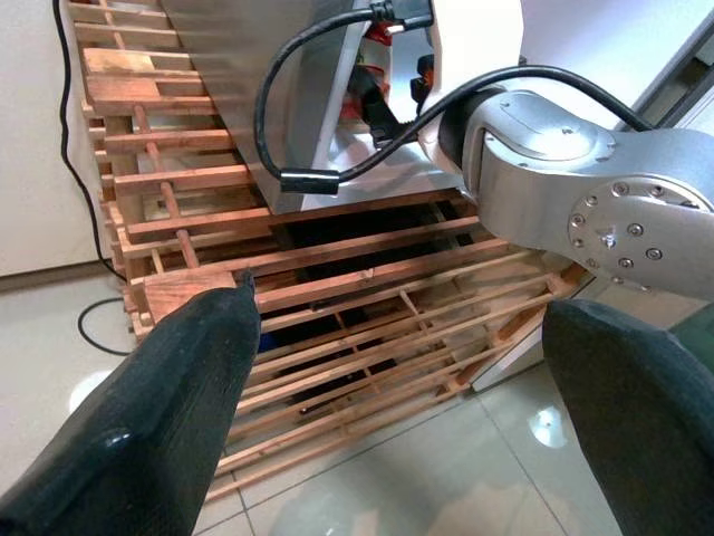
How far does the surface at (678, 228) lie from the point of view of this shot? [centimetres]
About 15 centimetres from the camera.

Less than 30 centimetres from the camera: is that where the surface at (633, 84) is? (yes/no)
no

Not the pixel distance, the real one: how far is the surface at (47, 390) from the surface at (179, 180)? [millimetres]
That's roughly 656 millimetres.

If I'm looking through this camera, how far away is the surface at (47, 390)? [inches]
The depth is 30 inches.

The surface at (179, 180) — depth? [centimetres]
I'd say 32 centimetres.

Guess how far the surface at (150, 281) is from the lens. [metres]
Roughly 0.26 metres from the viewpoint.

